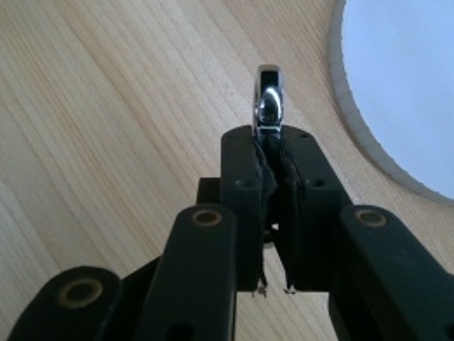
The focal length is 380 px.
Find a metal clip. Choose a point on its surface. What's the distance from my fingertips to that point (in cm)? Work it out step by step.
Where the fingertips would meet: pixel (262, 157), depth: about 11.2 cm
Metal clip: pixel (270, 82), depth: about 9.8 cm
Ahead = object depth - fingertip depth = 9.8 - 11.2 = -1.4 cm
Right of the fingertips: about 0.1 cm
Down from the fingertips: about -2.0 cm
Straight-line distance = sqrt(ahead^2 + right^2 + down^2) = sqrt((-1.4)^2 + 0.1^2 + (-2.0)^2) = 2.4 cm
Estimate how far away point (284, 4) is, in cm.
21.1
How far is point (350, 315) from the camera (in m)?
0.069
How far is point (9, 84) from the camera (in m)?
0.182
